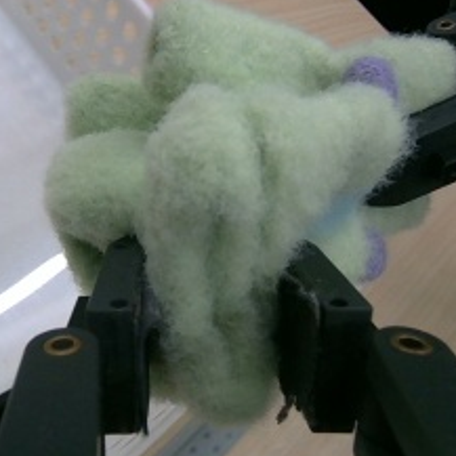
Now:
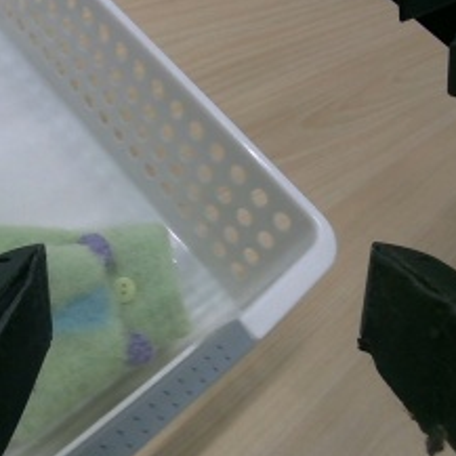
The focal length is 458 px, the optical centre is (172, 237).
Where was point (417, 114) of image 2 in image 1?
hidden
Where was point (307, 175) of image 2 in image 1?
hidden
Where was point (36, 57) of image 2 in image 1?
[42, 44]
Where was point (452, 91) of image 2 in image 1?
moved
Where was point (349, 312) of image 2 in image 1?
hidden
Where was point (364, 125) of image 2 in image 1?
hidden
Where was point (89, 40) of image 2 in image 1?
[111, 35]
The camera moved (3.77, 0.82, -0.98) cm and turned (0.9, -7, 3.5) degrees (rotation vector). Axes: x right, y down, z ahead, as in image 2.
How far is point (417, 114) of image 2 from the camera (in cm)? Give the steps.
Same point in image 1: hidden, so can't triangulate
Depth by eye ≈ 40.9 cm
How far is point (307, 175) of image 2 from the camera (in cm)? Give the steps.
Same point in image 1: hidden, so can't triangulate
Depth by eye ≈ 32.9 cm
